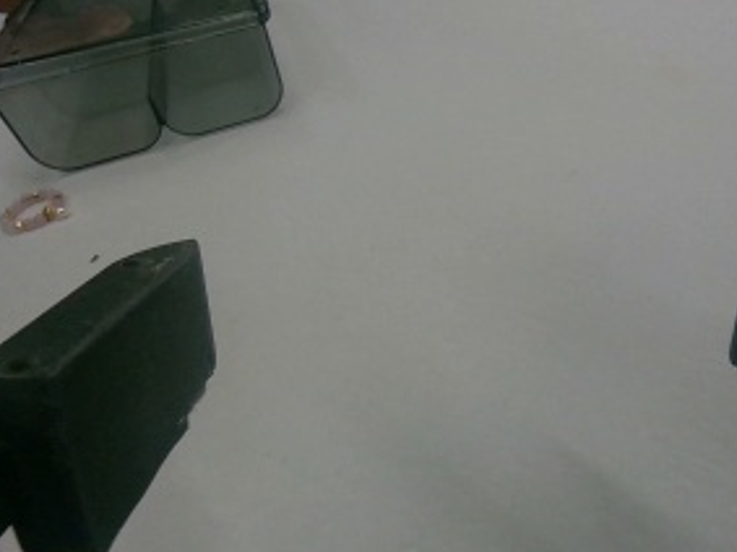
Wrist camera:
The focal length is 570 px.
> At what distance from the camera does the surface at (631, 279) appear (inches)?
Around 6.6 inches.
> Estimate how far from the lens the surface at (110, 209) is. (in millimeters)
252 millimeters.
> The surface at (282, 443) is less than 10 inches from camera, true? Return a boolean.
true
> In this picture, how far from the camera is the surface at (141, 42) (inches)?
The depth is 10.0 inches.
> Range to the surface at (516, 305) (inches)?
That's 6.7 inches.
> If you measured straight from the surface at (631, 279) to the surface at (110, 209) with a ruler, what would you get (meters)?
About 0.210 meters apart.
